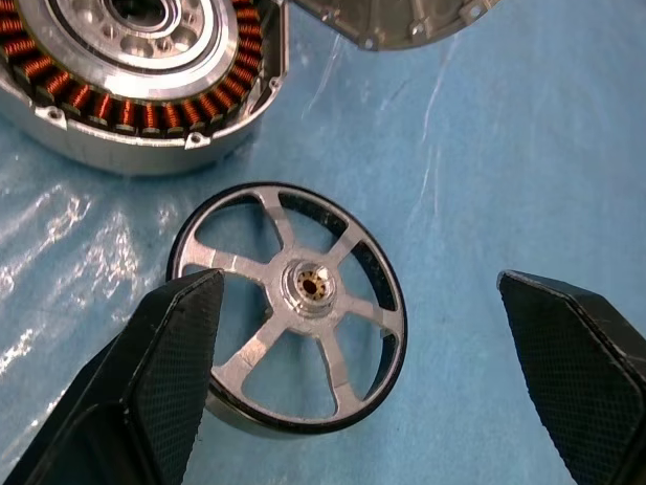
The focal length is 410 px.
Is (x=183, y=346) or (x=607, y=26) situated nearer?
(x=183, y=346)

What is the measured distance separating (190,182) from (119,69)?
4.3cm

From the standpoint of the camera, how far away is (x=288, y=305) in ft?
0.45

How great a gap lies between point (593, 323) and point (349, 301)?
89 millimetres

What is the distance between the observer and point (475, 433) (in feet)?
0.63

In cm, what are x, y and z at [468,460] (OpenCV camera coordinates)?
(6.6, 9.9, 18.6)

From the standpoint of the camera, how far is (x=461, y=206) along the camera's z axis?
220 millimetres

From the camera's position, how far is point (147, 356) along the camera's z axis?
0.205 ft

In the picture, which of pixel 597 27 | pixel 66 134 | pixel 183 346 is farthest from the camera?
pixel 597 27

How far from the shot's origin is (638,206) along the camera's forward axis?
31.7 cm

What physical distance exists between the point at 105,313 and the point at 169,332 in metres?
0.07

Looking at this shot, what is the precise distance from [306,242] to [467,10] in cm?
9.8

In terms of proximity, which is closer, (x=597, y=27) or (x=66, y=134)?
(x=66, y=134)

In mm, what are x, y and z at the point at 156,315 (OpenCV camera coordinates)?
(-29, 13, 71)

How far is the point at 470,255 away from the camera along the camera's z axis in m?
0.22

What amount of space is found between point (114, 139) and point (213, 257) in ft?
0.15

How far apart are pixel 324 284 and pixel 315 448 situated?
63 mm

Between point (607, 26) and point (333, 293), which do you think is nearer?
point (333, 293)

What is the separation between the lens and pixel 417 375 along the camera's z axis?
7.21 inches

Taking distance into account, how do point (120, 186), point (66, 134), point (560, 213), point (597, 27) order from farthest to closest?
point (597, 27), point (560, 213), point (120, 186), point (66, 134)

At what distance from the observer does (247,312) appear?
0.15 meters

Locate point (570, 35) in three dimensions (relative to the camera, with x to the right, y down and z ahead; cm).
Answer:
(19.1, -16.0, 31.9)

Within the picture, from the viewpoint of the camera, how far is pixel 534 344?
0.08m
